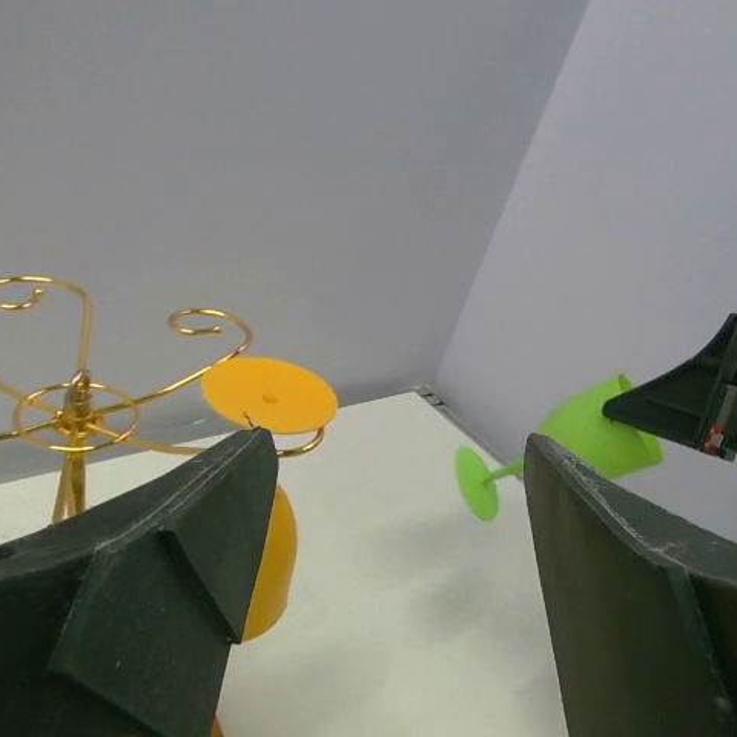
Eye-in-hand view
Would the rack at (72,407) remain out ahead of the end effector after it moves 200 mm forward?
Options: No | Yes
No
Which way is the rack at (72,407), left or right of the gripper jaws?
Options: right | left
left
